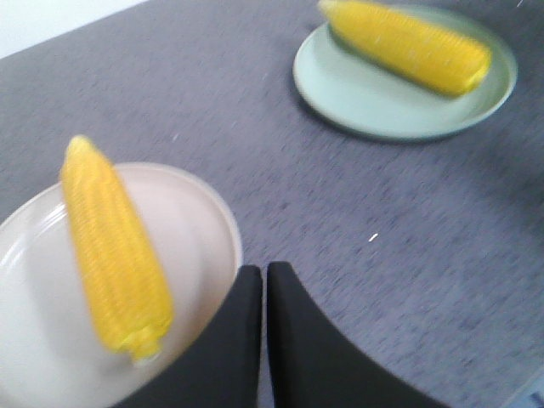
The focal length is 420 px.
What's the camera's distance to the spot at pixel x=272, y=234? -> 32.0 centimeters
The spot at pixel x=337, y=45 is how far from the camera? -> 44.2 centimeters
How far is the spot at pixel x=111, y=82 from where the picture was taken? -> 46.5 centimeters
Depth reading at the spot at pixel x=402, y=189? -> 33.2 centimeters
Tell me how far into the scene the spot at pixel x=497, y=22 sits, measured from the camera. -> 46.4 centimeters
Which has the larger distance to the camera, the spot at pixel x=257, y=95 or the spot at pixel x=475, y=246? -> the spot at pixel x=257, y=95
